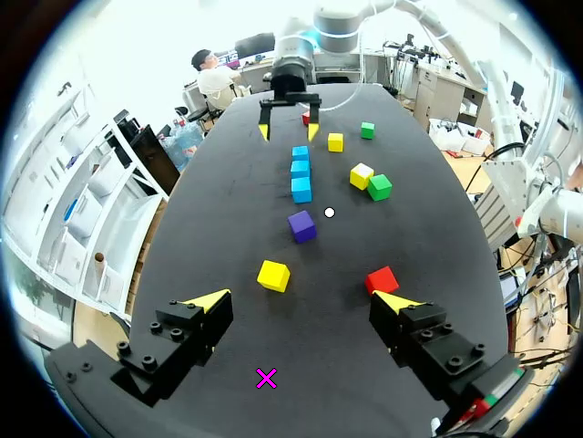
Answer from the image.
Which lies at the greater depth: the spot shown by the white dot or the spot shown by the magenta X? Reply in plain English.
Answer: The spot shown by the white dot is the more distant one.
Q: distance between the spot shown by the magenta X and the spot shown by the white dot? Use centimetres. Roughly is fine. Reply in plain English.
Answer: Best guess: 26 centimetres.
